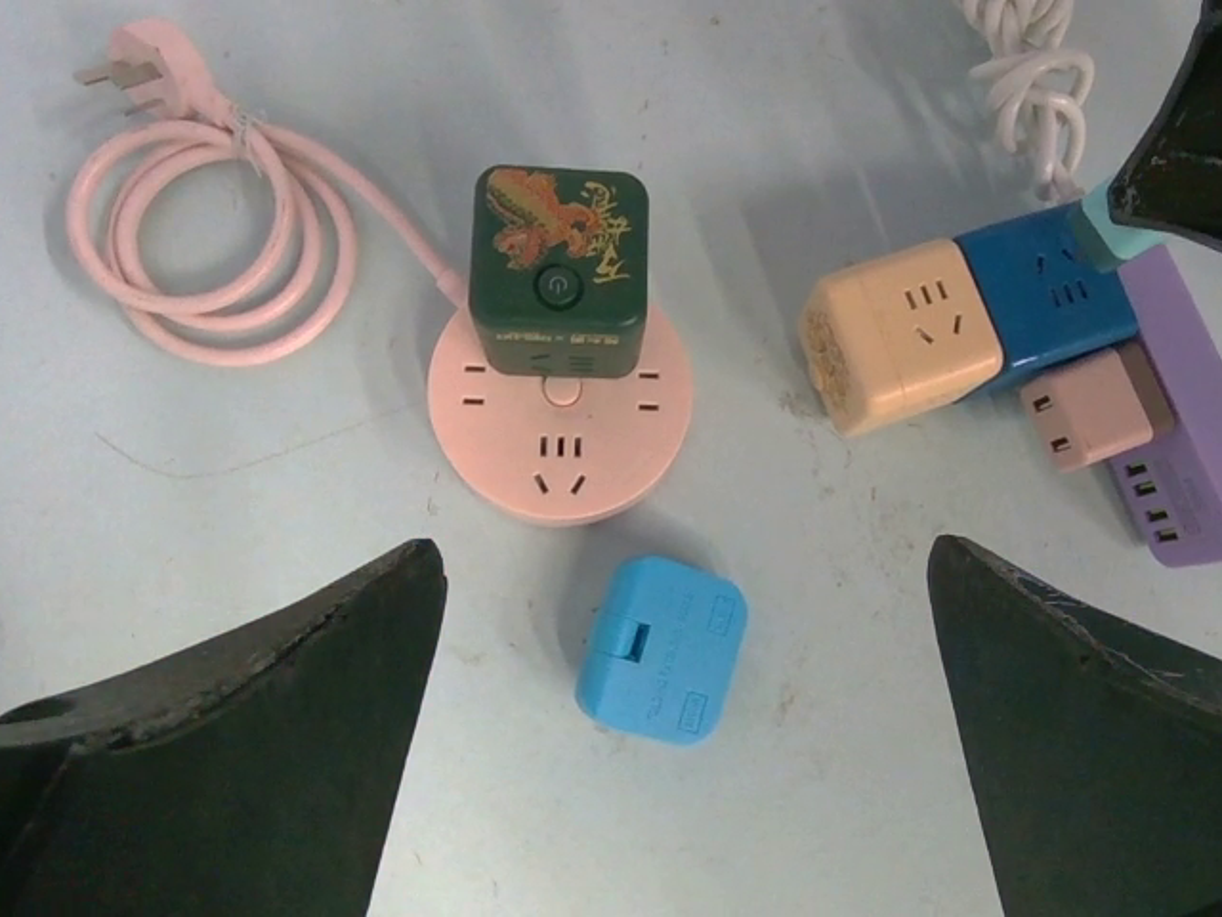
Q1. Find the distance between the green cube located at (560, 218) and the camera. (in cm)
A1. Around 26 centimetres.

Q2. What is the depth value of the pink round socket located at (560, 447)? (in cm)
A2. Looks like 31 centimetres.

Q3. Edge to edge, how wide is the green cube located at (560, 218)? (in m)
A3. 0.06 metres or so.

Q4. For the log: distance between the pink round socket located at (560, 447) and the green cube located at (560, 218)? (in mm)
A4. The distance is about 87 millimetres.

